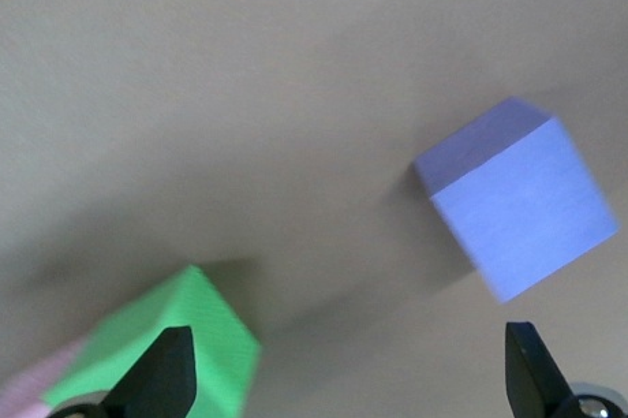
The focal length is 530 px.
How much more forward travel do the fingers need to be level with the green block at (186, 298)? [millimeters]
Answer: 85mm.
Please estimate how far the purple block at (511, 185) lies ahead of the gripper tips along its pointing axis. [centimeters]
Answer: 5.7cm.
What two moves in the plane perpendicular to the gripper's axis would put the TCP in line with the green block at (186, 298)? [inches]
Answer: 3.3in left / 1.0in down.
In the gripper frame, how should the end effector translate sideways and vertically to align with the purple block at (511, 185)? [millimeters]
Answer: 63mm right / 35mm up.
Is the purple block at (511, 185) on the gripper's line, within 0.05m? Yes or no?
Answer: No.
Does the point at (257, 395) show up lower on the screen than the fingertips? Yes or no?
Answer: Yes.
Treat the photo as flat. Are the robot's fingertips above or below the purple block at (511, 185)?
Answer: Below.
